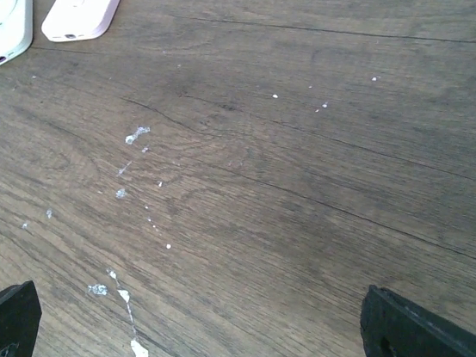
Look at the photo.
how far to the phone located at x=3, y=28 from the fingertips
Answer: About 40.0 cm.
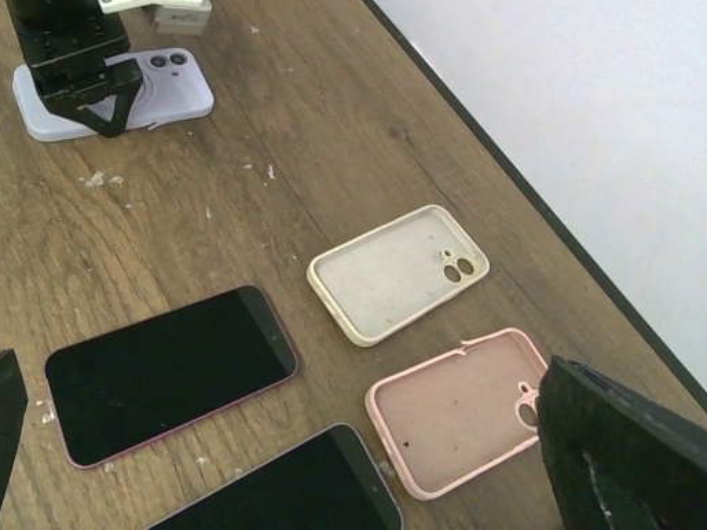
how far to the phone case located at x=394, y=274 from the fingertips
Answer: About 33.9 cm.
